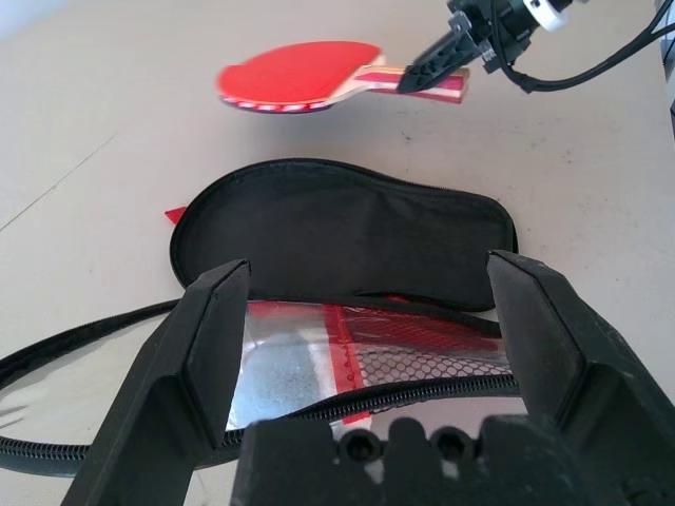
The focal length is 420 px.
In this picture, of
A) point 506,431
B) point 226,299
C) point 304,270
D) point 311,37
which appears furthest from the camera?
point 311,37

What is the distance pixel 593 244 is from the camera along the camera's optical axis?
0.958ft

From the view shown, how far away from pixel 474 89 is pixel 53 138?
0.485 meters

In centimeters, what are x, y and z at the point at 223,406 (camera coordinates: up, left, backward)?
(-3.4, 2.6, -9.4)

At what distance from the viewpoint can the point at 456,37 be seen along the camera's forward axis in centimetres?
32.6

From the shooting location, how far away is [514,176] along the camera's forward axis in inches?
13.80

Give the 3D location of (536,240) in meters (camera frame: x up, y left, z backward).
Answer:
(0.011, -0.144, -0.301)

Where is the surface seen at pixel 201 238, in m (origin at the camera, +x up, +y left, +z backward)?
(0.014, 0.108, -0.331)

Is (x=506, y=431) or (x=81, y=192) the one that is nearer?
(x=506, y=431)

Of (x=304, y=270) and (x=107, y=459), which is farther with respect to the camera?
(x=304, y=270)

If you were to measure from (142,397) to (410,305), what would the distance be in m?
0.209

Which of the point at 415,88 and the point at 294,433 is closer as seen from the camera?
the point at 294,433

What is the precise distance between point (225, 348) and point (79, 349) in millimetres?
236

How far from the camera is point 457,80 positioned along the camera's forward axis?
348 millimetres

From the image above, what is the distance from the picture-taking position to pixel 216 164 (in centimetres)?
41.4

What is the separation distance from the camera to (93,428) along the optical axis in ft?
0.786

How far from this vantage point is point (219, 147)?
43.4cm

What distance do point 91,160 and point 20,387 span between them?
26.5 centimetres

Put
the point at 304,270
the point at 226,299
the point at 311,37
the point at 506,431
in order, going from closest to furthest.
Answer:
the point at 506,431 → the point at 226,299 → the point at 304,270 → the point at 311,37

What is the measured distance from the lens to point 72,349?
27.9 centimetres

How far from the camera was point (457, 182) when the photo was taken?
0.355 metres

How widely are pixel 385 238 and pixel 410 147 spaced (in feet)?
0.427

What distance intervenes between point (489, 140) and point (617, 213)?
0.129m
